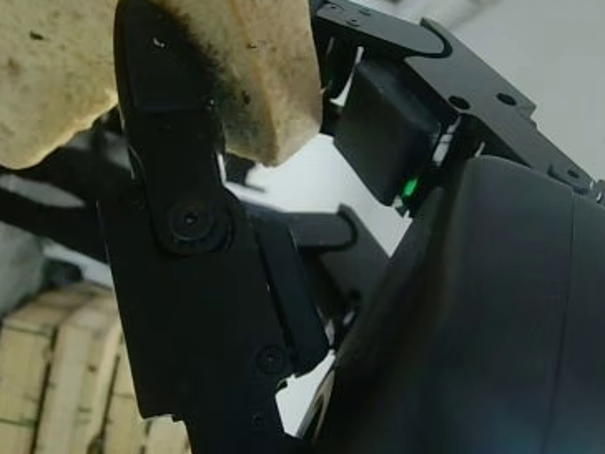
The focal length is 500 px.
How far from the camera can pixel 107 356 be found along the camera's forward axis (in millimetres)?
2858

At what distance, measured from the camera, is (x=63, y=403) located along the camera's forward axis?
108.29 inches

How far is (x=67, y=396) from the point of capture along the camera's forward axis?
2.752 m

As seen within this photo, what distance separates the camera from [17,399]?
2685 mm

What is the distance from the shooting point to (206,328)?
0.076 metres

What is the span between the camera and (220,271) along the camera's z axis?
0.258ft
